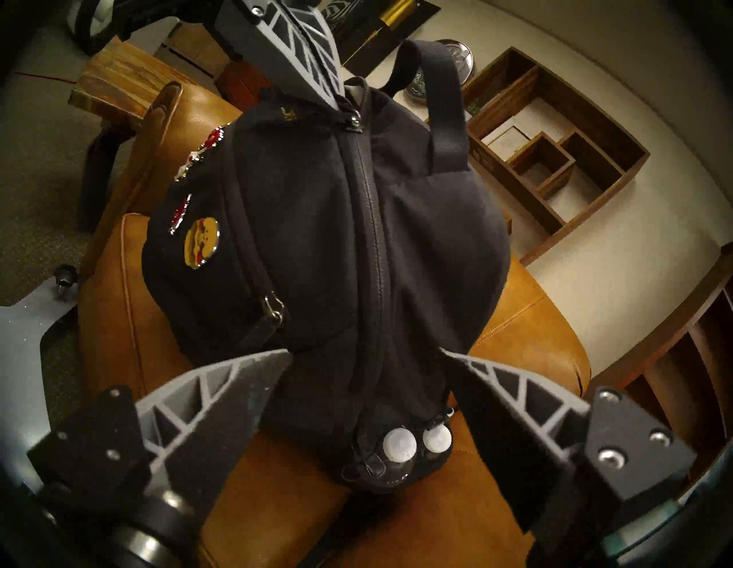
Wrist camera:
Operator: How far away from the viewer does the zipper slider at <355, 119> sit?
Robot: approximately 6 in
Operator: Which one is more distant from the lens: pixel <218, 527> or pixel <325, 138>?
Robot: pixel <218, 527>
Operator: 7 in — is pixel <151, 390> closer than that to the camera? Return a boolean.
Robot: false
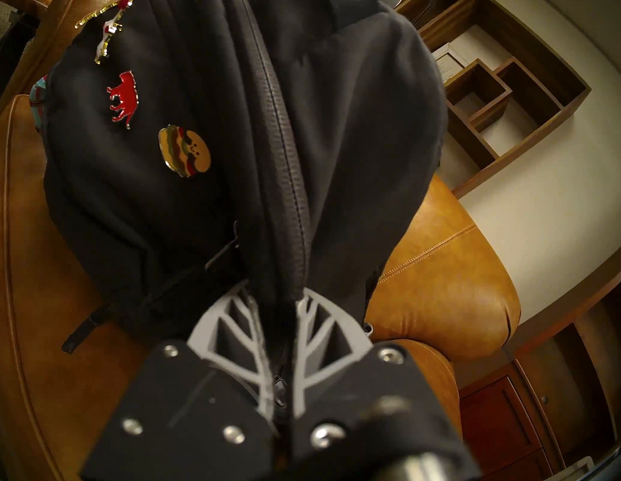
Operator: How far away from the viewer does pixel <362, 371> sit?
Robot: approximately 3 in
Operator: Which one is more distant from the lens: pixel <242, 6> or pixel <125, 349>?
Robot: pixel <125, 349>
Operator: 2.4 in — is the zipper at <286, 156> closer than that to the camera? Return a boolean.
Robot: false
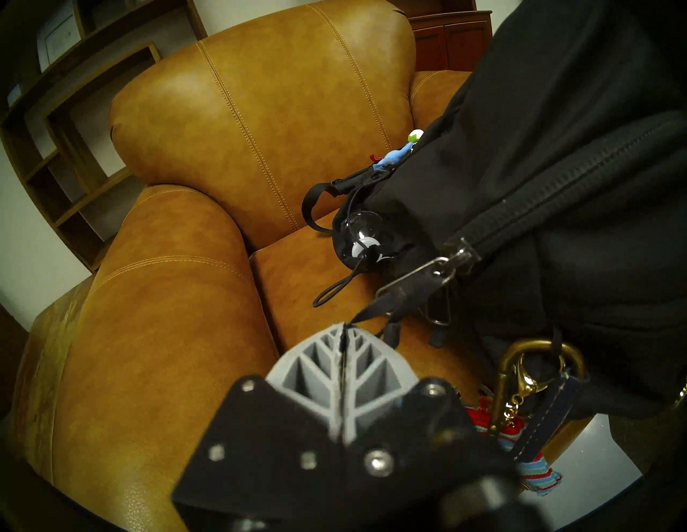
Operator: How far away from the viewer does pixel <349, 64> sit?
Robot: approximately 21 in
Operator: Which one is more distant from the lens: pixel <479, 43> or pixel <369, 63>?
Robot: pixel <479, 43>
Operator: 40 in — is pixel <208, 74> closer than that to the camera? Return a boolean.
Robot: true
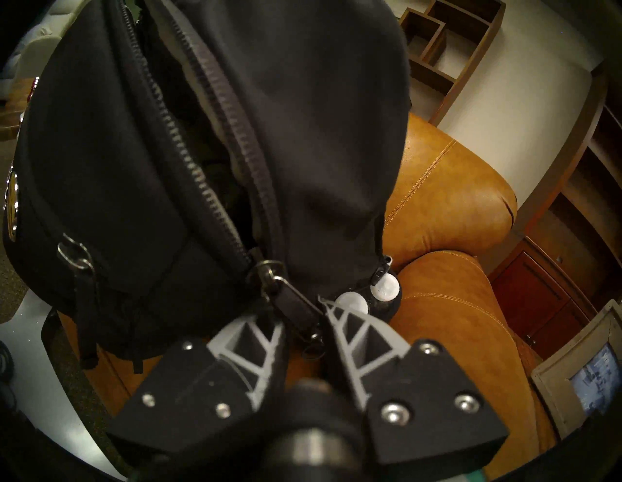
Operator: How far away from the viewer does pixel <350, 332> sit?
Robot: approximately 4 in
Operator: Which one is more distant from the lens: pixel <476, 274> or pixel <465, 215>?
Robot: pixel <465, 215>
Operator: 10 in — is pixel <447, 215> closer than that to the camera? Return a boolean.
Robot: false
